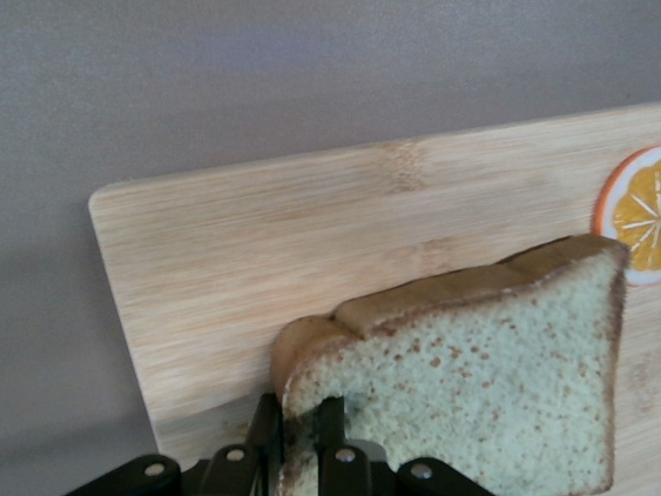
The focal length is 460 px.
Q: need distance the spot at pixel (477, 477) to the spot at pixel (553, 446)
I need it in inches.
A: Just about 1.4 inches.
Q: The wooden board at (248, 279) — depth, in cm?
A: That's 15.1 centimeters.
